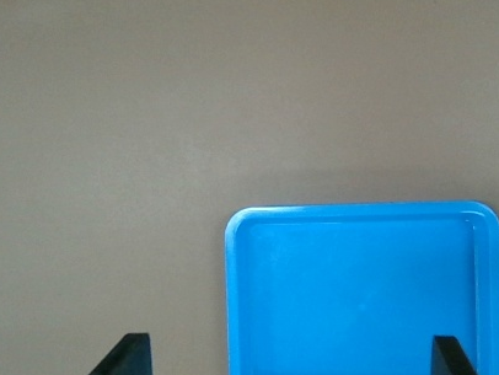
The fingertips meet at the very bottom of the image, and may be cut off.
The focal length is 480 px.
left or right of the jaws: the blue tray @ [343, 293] Right
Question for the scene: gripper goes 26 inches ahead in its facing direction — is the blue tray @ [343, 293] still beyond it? No
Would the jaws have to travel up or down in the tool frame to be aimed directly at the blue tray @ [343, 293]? Down
